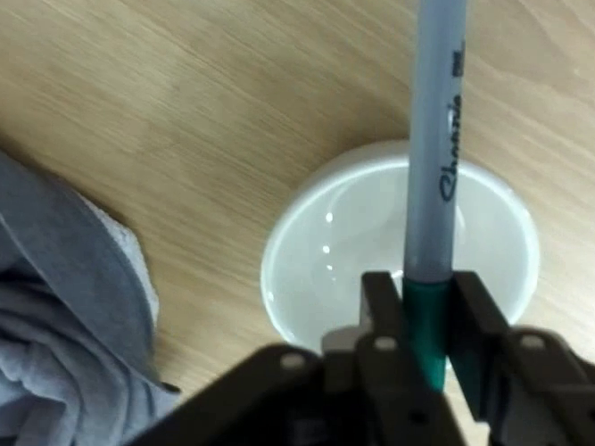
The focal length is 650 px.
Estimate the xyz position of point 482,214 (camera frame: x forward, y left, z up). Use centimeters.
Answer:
(32.4, -9.1, 0.4)

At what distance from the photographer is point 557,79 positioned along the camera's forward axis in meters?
0.33

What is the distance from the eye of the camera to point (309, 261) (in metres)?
0.34

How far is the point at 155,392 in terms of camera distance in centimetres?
36.9

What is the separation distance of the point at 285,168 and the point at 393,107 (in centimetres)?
6.4

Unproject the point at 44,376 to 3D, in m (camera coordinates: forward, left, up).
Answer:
(0.318, 0.124, -0.075)

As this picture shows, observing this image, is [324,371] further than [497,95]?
No

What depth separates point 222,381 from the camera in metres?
0.11

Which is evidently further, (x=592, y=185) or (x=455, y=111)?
(x=592, y=185)

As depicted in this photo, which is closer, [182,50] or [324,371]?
[324,371]

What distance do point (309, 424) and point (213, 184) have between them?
24.3cm

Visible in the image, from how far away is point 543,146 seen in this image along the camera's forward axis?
35.0 cm

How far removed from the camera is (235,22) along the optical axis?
0.30 meters

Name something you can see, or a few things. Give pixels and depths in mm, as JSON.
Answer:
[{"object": "bowl", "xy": [322, 268], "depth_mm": 354}]

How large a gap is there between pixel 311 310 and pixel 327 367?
218 millimetres

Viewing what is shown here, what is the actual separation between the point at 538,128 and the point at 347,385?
10.39 inches

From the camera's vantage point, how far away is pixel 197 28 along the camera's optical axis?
0.30 metres

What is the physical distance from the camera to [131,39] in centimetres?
30.6
